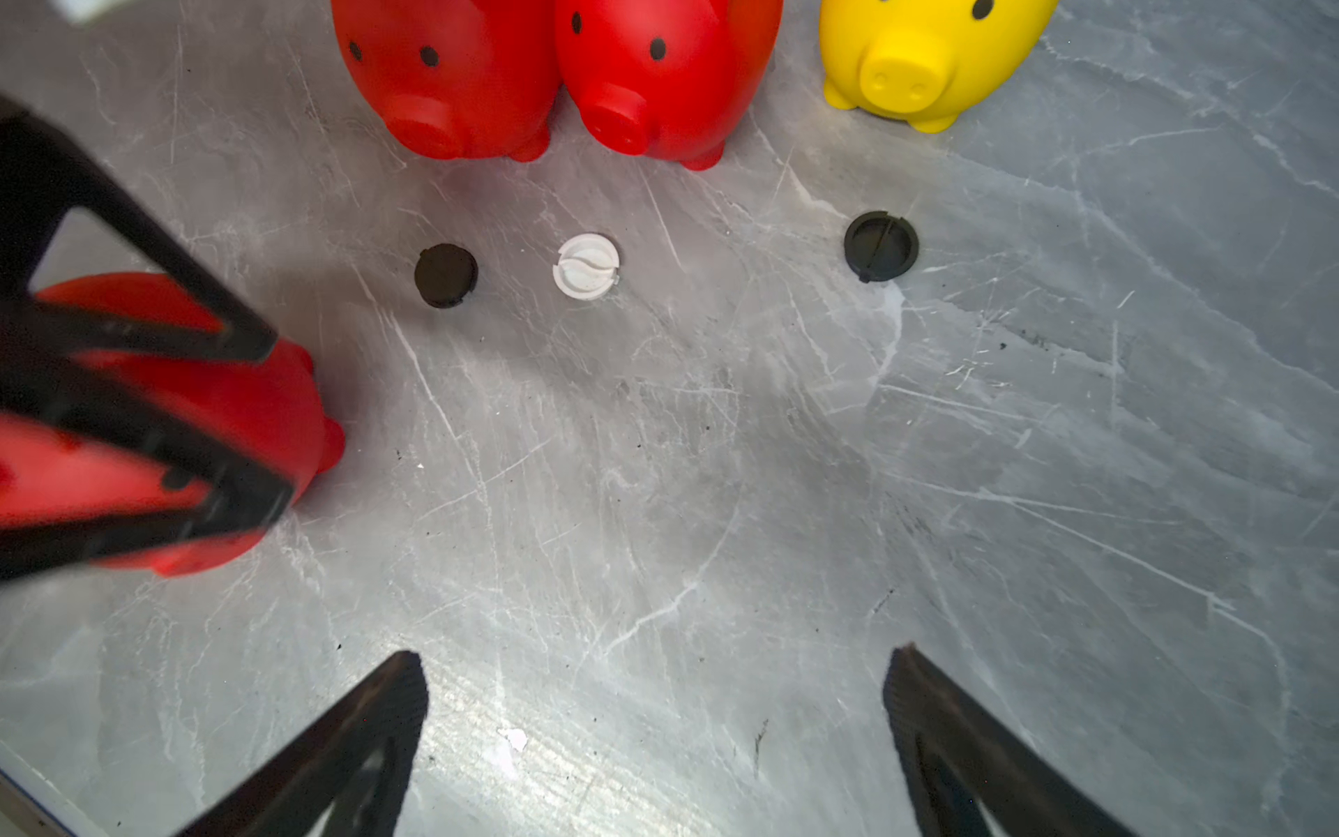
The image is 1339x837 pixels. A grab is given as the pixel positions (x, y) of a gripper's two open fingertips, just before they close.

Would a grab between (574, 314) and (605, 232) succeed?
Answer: Yes

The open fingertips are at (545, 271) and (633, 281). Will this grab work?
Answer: Yes

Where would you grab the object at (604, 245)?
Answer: [[542, 296], [636, 248]]

